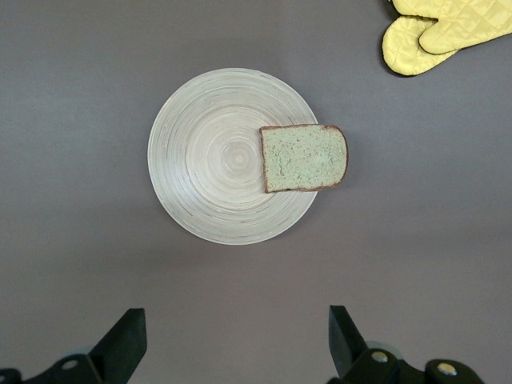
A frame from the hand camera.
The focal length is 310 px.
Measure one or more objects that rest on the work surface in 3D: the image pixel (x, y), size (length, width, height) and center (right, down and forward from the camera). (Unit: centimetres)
1. round white plate: [205, 156], [29.6, 27.8, 3.3], [-4.2, -5.6, 54.9] cm

